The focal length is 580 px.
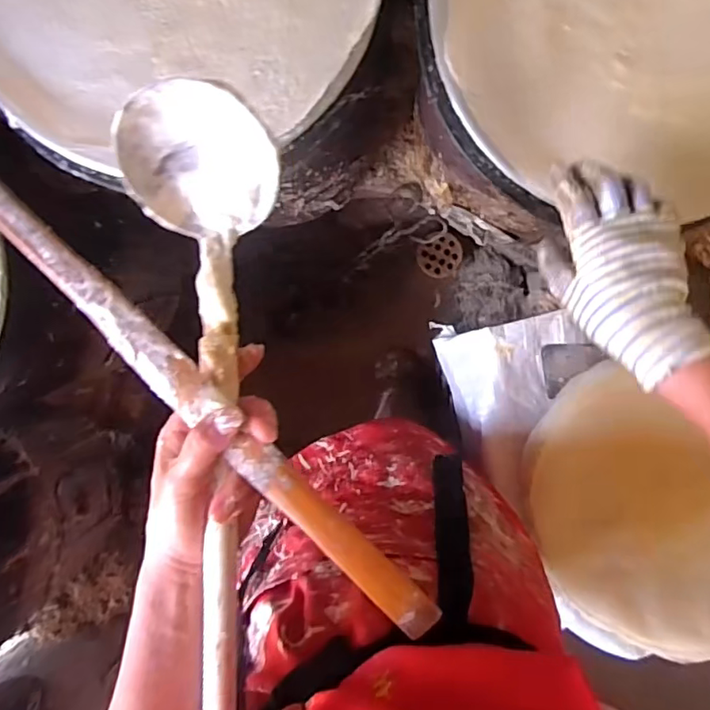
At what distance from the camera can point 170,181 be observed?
1.207ft

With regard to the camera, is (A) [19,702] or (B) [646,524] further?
(A) [19,702]

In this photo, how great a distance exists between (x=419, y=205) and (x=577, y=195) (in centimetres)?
62.8

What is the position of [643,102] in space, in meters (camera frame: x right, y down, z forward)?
(0.252, -0.219, 0.482)

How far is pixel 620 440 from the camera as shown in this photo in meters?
0.66

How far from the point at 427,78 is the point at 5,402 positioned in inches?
32.16

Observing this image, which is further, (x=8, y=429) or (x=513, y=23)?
(x=8, y=429)

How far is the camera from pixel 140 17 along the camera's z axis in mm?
504

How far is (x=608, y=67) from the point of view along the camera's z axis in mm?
484

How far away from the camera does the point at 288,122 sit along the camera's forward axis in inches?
19.99

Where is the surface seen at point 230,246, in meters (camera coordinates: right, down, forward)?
(-0.078, -0.069, 0.368)

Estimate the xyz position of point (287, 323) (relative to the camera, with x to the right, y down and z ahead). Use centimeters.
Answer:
(-17.2, -8.2, 150.1)

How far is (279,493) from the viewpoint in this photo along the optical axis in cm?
34.8

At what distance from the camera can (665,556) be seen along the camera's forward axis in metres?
0.69

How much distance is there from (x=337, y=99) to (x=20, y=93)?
27.8 centimetres

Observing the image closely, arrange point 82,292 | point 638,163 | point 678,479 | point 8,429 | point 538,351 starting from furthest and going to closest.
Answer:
point 8,429
point 538,351
point 678,479
point 638,163
point 82,292

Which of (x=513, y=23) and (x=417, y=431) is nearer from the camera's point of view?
(x=513, y=23)

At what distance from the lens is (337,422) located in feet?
4.68

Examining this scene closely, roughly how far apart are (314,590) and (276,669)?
59 mm

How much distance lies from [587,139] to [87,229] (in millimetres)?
607

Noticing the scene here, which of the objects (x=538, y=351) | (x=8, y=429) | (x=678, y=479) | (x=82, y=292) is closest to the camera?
(x=82, y=292)

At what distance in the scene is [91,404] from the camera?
114.3cm

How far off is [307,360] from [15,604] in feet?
2.43
